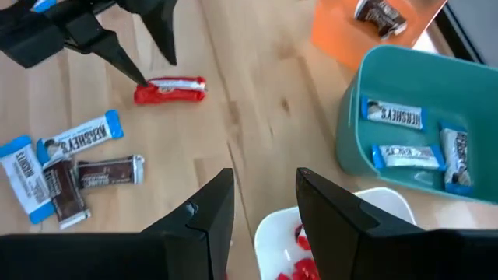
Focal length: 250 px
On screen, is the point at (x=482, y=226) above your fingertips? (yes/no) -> No.
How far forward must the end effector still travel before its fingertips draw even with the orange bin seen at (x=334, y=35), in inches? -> Estimated 9.9 in.
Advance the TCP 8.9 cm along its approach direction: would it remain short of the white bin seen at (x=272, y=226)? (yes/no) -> Yes
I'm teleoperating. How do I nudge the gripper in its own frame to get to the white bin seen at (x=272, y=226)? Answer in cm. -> In the end effector's own frame, reaching the white bin seen at (x=272, y=226) takes a move of 1.7 cm to the right, 13.1 cm down and 12.8 cm forward.
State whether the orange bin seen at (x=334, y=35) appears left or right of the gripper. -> Going by the photo, right.
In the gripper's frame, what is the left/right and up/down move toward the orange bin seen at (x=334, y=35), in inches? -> Shift 4.0 in to the right and 2.6 in up.
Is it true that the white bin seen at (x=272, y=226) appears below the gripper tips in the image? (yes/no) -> Yes.
